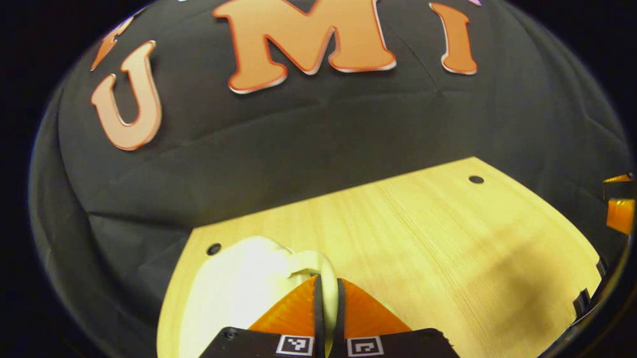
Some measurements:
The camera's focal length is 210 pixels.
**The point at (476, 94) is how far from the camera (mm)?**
486 millimetres.

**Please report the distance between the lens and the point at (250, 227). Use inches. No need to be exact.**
23 inches.

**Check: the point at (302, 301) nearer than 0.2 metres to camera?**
Yep.

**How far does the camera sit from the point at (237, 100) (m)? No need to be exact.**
0.41 metres.

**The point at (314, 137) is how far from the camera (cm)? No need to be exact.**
50 centimetres.

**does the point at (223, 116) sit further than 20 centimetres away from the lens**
Yep.

